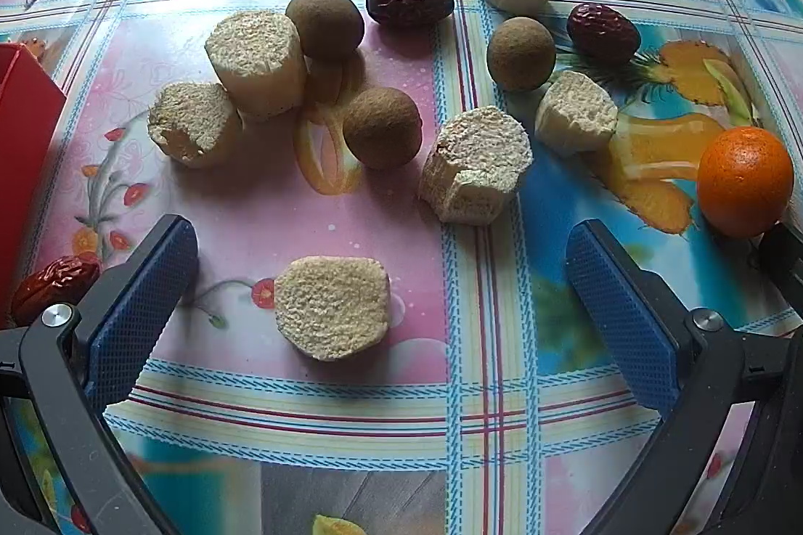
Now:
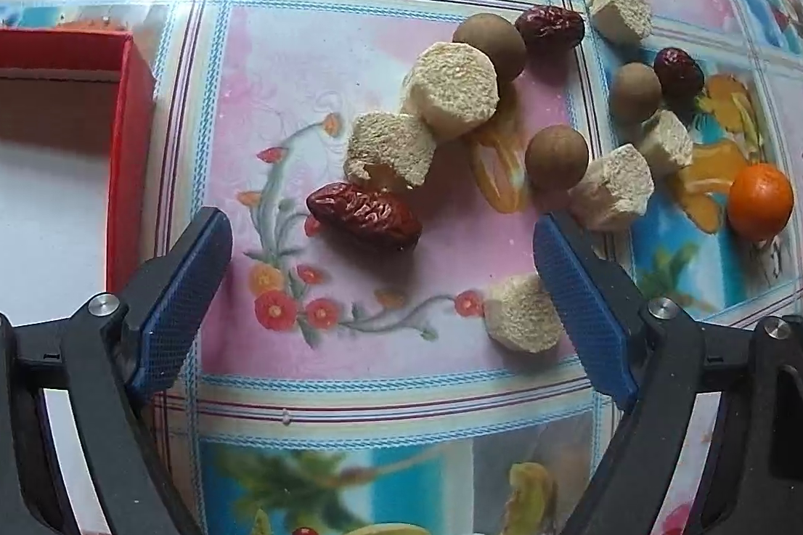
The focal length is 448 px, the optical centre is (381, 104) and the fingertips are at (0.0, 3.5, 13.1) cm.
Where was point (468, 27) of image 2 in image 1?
[296, 2]
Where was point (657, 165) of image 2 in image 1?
[558, 137]
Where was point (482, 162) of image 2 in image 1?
[309, 140]
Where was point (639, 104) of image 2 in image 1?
[523, 64]
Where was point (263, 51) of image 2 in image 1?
[133, 52]
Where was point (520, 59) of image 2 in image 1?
[355, 26]
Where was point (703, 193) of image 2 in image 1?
[657, 179]
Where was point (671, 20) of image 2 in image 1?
out of view
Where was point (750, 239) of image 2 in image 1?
[741, 237]
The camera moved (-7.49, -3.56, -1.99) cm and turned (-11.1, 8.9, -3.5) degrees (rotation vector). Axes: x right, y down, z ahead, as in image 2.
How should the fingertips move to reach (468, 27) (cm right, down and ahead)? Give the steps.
Match in image 1: (296, 2)
Lens distortion: small
With the camera's turn undone = (296, 2) rotated by (11.1, -8.9, 3.5) degrees = (222, -110)
Parallax in x = 222 − 468 = -246 px
Pixels from centre = 222 − 381 = -159 px
Depth = (focal length × move right − pixels from centre × move ahead) ÷ parallax = (448 × (-7.49) − (-159) × (-1.99)) ÷ (-246) = (-3355.52 − 316.41) ÷ (-246) = -3671.93 ÷ (-246) = 14.9 cm
Right of the camera = (x − centre x) × depth ÷ focal length = (468 − 381) × 14.9 ÷ 448 = 2.9 cm
Down from the camera = (y − centre y) × depth ÷ focal length = (27 − 104) × 14.9 ÷ 448 = -2.6 cm
From the fingertips = (right, down, depth) − fingertips = (2.9, -2.6, 14.9) − (0.0, 3.5, 13.1) = (2.9, -6.1, 1.8) cm
Between the fingers? no
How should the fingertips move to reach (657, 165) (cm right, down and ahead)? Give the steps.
Match in image 1: (558, 137)
Lens distortion: too large to triangulate
Estimated depth ≈ 14.9 cm
Right of the camera ≈ 10.7 cm
Down from the camera ≈ 2.4 cm
From the fingertips = (right, down, depth) − fingertips = (10.7, 2.4, 14.9) − (0.0, 3.5, 13.1) = (10.7, -1.1, 1.8) cm
Between the fingers? no
